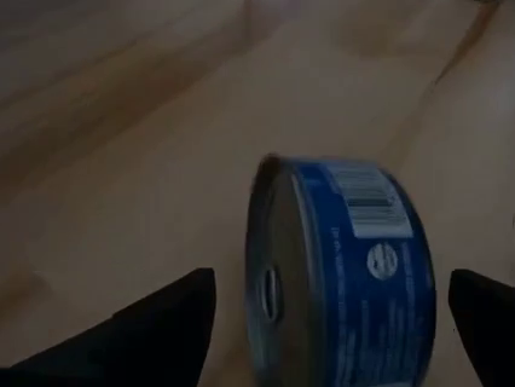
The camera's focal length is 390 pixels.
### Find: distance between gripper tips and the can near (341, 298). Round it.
about 0.02 meters

